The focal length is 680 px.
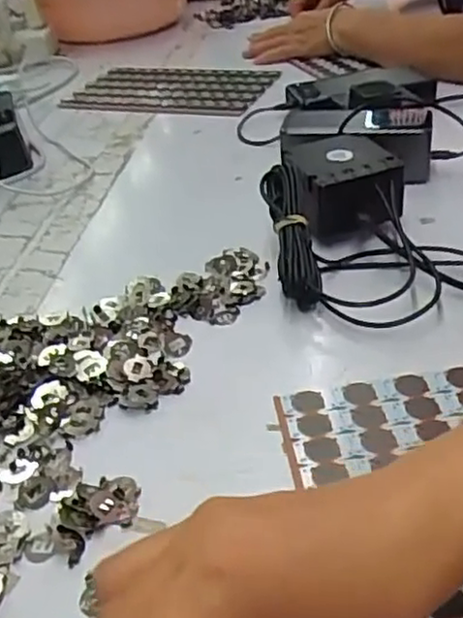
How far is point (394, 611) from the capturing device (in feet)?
0.72

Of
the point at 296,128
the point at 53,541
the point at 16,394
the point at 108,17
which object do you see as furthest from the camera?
the point at 108,17

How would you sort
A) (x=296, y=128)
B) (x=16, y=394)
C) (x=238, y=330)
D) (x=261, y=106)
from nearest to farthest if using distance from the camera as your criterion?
(x=16, y=394), (x=238, y=330), (x=296, y=128), (x=261, y=106)

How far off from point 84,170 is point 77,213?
9.9 cm

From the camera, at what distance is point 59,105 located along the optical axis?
865 millimetres

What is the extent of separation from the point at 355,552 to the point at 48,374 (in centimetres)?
24.8

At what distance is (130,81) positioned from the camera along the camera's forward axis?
0.93m

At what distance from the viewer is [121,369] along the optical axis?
0.41m

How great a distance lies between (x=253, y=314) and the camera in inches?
18.24

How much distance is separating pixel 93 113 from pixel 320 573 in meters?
0.72

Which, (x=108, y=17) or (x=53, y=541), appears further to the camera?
(x=108, y=17)

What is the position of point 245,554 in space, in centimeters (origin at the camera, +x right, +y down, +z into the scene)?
(0.4, 7.6, 21.1)

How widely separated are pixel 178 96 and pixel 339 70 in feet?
0.69

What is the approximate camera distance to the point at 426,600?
0.22 meters

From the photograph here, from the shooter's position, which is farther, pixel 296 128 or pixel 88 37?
pixel 88 37

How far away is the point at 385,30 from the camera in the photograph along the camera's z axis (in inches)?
32.65

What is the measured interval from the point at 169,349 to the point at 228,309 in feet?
0.18

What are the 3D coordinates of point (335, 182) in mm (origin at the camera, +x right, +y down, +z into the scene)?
(75, -90, 484)

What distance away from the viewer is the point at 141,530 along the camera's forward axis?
0.33 metres

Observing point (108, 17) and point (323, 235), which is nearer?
point (323, 235)

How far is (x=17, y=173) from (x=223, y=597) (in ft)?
1.88

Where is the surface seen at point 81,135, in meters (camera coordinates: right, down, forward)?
(-0.171, -0.199, 0.771)

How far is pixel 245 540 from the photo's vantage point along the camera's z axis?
214mm
